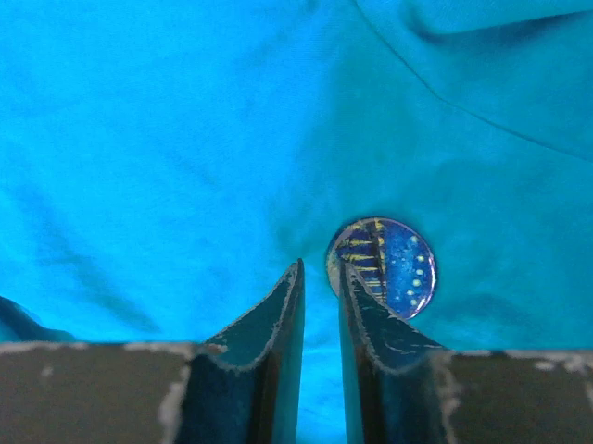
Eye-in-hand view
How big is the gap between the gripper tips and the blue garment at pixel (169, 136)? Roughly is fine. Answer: 8 cm
